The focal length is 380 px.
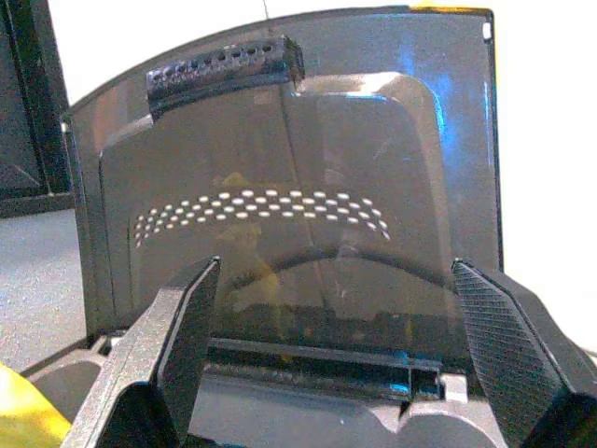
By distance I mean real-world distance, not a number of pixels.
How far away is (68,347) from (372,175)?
0.370 meters

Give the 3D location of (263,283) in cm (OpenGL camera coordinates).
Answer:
(-3.4, -6.1, -36.2)

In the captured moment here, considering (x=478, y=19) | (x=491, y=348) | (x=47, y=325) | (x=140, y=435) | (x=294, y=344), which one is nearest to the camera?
(x=140, y=435)

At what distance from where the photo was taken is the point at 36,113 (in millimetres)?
707

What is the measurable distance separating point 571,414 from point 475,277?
0.038m

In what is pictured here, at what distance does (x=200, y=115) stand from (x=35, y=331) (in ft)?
1.414

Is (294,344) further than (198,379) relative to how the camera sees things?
Yes

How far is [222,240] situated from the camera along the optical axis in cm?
37.7

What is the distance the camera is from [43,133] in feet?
2.337

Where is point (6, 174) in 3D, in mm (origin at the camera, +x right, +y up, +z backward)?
(-496, 77, -638)

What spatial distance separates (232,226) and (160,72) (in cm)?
17.5

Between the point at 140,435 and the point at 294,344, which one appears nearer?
the point at 140,435

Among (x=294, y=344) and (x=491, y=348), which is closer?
(x=491, y=348)

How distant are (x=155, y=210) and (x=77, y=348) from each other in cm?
17.6

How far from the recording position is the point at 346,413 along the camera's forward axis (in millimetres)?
306

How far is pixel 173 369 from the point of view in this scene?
7.4 cm

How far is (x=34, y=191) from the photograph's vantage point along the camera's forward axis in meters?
0.682

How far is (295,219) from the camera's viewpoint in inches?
13.33

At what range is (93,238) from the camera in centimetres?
45.3

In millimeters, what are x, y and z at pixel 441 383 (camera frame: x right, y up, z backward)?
(108, -123, -284)

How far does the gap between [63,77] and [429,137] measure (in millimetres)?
729

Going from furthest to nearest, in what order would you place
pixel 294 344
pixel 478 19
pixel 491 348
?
pixel 294 344 → pixel 478 19 → pixel 491 348

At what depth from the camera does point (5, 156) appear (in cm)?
63.7
